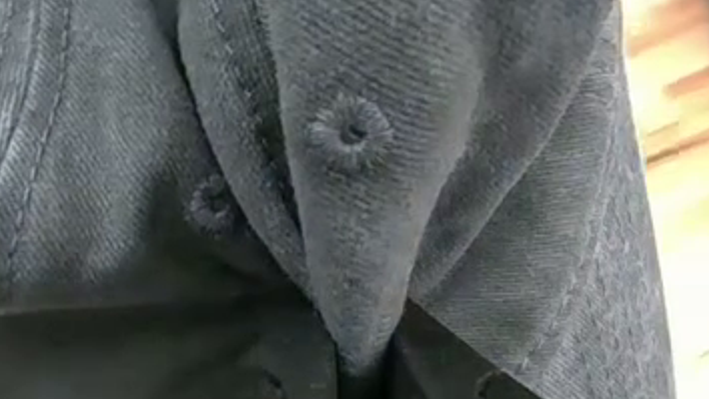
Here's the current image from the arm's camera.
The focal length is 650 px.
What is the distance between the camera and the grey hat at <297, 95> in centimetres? 8.2
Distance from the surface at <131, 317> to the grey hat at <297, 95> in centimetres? 5.1
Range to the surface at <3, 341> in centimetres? 10.7
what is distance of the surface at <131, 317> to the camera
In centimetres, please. 10.6
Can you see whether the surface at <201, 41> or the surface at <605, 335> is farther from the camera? surface at <605, 335>
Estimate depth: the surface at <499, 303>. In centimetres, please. 11.3
